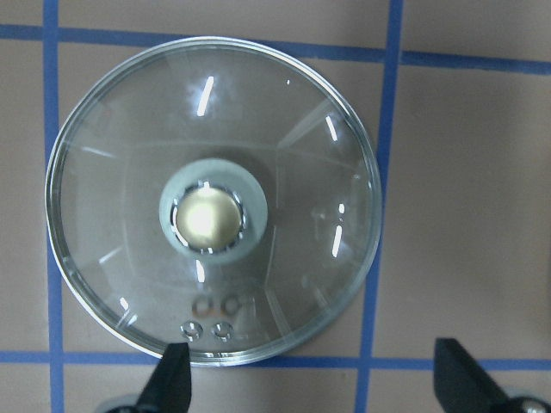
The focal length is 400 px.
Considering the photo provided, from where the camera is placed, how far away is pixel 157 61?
0.277m

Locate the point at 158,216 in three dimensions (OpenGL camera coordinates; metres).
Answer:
(-0.088, -0.008, -0.292)

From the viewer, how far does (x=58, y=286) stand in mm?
296

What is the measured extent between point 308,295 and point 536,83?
0.762ft

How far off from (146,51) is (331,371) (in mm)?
277

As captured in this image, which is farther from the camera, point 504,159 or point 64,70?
point 504,159

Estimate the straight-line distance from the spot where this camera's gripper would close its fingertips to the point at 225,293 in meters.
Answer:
0.152

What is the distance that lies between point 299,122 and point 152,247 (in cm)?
14.2

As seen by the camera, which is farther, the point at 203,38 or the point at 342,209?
the point at 342,209

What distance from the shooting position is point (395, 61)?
286 mm

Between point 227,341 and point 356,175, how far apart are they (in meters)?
0.161

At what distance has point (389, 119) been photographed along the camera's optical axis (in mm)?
292

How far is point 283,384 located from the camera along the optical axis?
1.037 ft

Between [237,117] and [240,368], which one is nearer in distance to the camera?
[237,117]

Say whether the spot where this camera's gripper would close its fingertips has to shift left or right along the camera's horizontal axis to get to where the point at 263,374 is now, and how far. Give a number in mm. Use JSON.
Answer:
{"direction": "left", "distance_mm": 24}

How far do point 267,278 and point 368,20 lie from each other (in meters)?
0.201

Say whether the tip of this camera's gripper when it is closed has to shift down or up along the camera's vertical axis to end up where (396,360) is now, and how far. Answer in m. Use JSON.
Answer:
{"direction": "down", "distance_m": 0.065}

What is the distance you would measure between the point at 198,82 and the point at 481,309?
279 millimetres

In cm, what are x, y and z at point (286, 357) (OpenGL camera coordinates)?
(0.5, -11.9, -31.3)

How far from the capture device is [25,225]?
0.288 meters

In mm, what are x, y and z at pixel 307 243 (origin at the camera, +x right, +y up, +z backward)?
(22, -29, -301)

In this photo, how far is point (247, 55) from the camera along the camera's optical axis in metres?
0.280

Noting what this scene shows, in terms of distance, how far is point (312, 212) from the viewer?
29.8 centimetres

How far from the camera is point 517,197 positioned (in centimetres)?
30.5

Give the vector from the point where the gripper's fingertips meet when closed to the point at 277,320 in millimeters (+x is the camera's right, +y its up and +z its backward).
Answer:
(-13, -30, -147)
